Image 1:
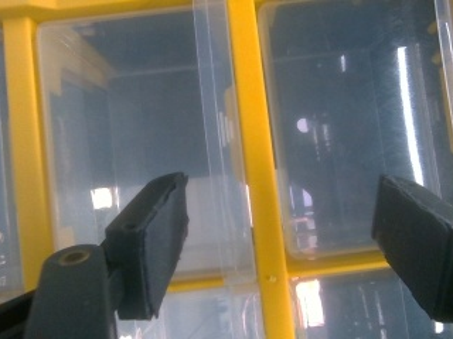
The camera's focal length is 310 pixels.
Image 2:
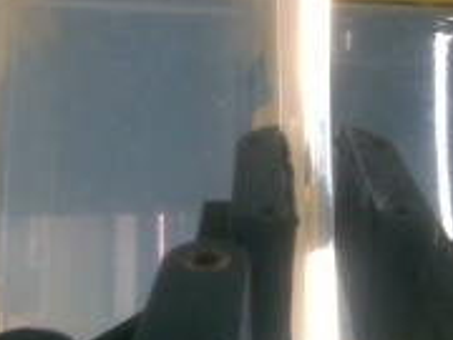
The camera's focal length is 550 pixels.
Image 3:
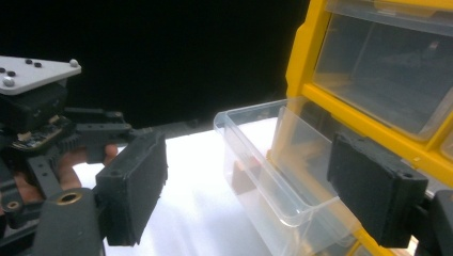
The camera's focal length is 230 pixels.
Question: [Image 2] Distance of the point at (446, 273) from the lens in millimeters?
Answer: The depth is 67 millimetres.

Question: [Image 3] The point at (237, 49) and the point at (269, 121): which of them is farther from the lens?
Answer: The point at (237, 49) is farther.

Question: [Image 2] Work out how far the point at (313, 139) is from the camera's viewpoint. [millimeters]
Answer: 92 millimetres, roughly.

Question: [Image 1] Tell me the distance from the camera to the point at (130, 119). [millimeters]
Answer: About 142 millimetres.

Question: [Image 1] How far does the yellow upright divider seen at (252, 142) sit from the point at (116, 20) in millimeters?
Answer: Looks like 82 millimetres.

